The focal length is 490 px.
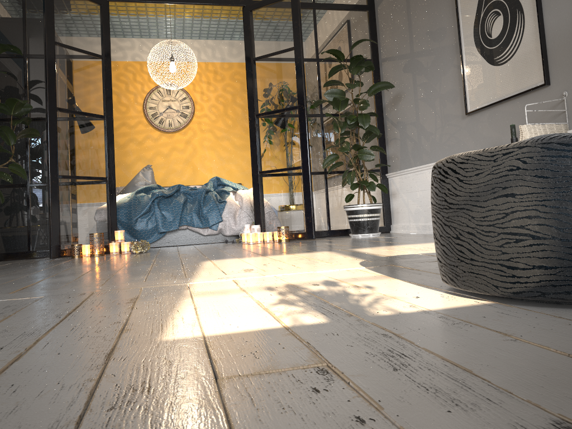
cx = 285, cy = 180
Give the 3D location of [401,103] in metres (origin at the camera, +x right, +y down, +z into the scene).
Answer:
(1.10, -0.74, 4.71)

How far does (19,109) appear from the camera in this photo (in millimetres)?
3946

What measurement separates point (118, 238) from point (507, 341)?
3.71 m

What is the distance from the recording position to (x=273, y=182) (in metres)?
4.64

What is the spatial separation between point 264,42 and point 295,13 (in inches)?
16.3

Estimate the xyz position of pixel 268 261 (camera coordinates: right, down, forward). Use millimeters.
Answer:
(-85, 405, 2470)

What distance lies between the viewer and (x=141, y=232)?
484 cm

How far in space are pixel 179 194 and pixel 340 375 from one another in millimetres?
4749

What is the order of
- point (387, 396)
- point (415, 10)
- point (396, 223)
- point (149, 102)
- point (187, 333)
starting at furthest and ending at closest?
1. point (149, 102)
2. point (396, 223)
3. point (415, 10)
4. point (187, 333)
5. point (387, 396)

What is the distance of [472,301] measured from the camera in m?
1.10

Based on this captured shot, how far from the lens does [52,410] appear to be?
0.59m

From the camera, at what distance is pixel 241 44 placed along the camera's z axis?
759 cm

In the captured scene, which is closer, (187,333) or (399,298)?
(187,333)

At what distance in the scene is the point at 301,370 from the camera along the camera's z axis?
0.68 meters

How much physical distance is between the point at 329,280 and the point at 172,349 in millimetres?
850

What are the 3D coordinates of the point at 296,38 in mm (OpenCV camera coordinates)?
(95, -1302, 4535)

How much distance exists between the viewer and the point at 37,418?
56cm

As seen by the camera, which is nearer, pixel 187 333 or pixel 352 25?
pixel 187 333

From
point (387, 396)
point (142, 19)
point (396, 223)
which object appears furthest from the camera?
point (142, 19)

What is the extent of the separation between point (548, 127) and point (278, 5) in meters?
2.82

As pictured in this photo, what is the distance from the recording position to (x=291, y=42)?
457 cm

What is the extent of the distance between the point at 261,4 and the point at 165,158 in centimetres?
316

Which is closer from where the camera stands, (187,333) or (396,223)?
(187,333)
